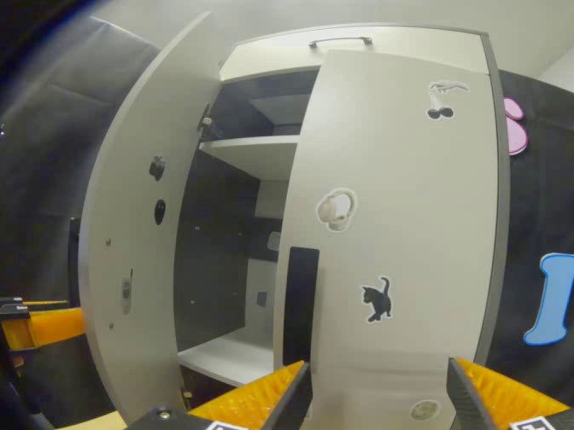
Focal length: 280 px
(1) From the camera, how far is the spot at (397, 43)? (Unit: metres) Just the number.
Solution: 0.367
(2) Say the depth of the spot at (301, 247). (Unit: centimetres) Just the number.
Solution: 30.3
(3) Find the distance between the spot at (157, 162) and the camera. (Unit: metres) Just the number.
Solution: 0.377
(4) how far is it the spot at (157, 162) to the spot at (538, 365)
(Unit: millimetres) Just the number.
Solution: 1099
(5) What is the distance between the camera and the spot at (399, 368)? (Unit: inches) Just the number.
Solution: 10.0
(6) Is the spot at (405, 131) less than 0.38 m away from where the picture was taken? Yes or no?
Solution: Yes.
